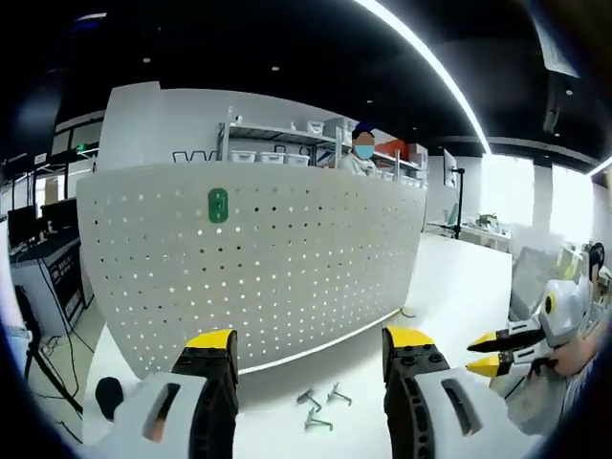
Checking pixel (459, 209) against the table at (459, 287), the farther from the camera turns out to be pixel (459, 209).
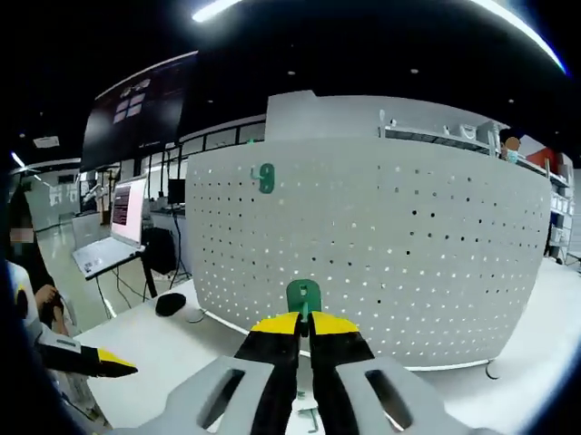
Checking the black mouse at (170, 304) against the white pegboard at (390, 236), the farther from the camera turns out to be the black mouse.
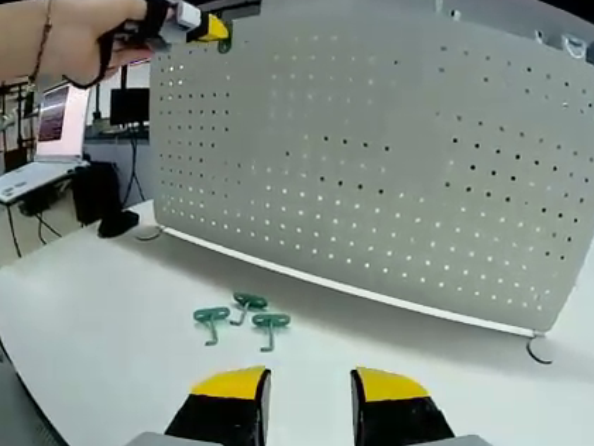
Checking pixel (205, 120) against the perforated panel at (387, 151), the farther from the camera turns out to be pixel (205, 120).
